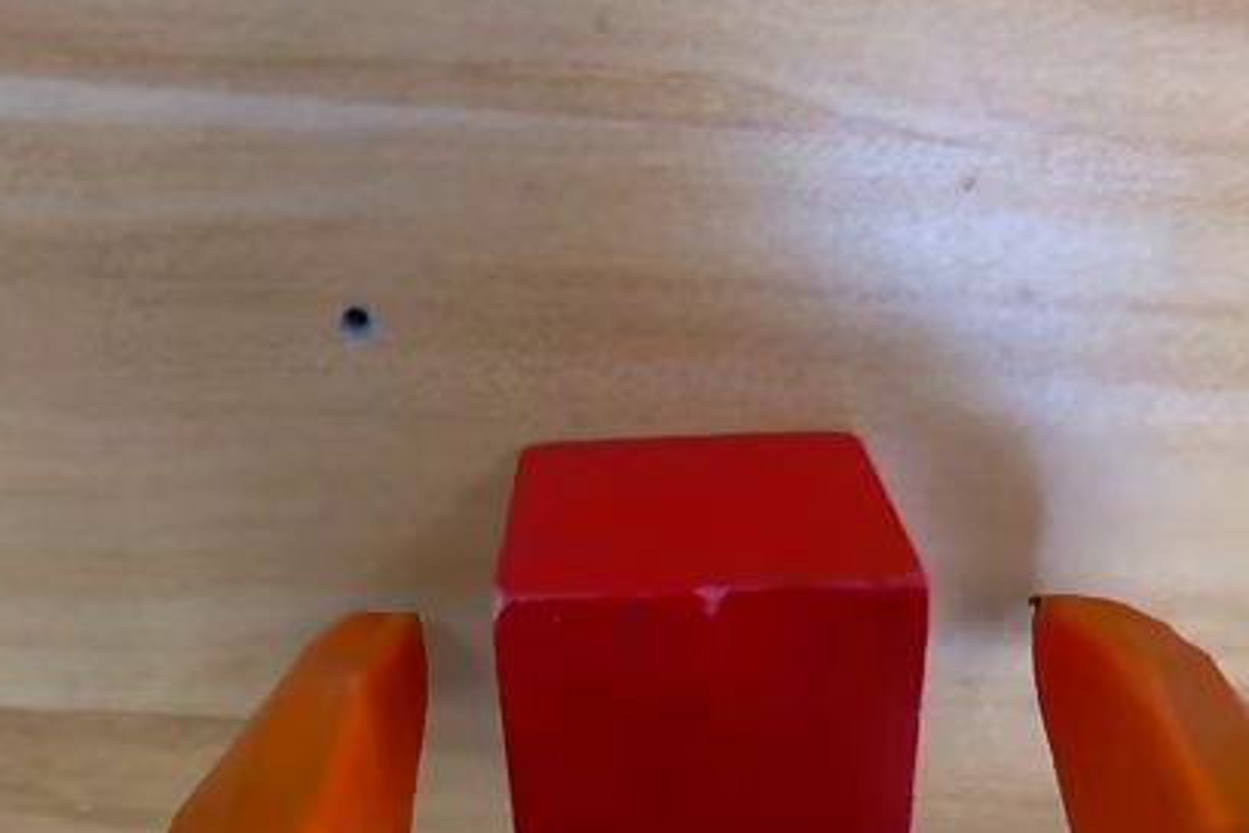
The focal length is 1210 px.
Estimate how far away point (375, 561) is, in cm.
15.0
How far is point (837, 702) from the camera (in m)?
0.109
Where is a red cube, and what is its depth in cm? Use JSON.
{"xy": [711, 595], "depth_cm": 10.5}
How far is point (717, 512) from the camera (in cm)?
12.0
